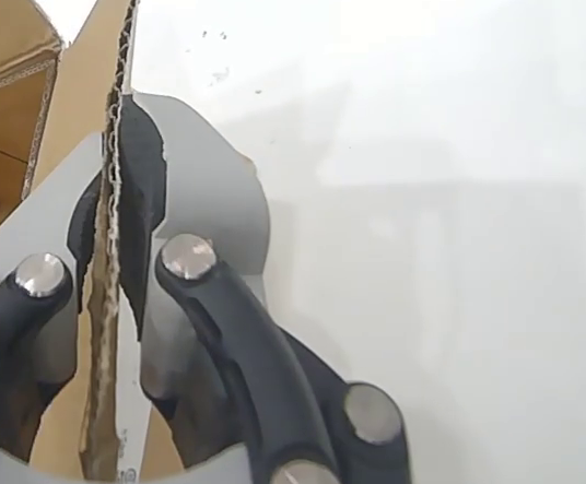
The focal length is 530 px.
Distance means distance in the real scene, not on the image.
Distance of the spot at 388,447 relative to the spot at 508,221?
20.4 cm
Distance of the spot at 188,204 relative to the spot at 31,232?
2.9 cm
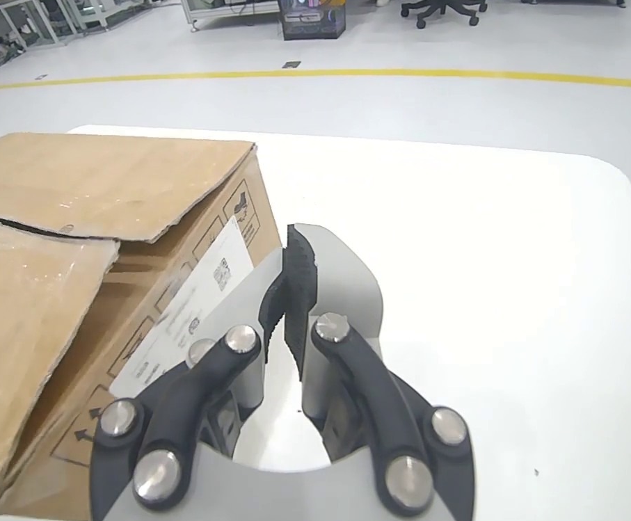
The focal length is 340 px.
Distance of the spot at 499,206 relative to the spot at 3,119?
350.1 cm
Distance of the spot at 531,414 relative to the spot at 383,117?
168.1 cm
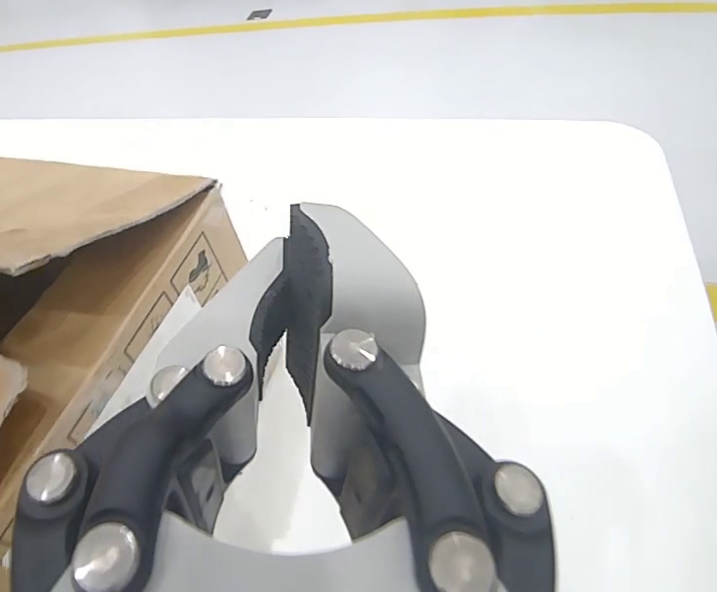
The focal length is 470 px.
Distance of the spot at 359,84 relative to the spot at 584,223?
151.2 cm
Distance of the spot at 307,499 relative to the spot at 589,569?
15.6 cm
